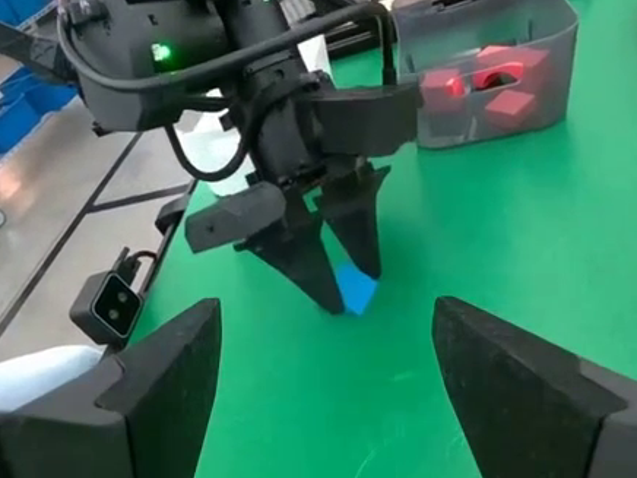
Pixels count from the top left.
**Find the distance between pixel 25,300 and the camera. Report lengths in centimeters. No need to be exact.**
About 199 centimeters.

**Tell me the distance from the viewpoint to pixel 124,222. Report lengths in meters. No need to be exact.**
About 2.17 meters.

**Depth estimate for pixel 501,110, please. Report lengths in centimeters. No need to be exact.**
About 38 centimeters.

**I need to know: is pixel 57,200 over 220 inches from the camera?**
No.

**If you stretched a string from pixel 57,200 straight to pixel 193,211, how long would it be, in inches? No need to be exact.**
About 101 inches.

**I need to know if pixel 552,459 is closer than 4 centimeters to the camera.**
No.

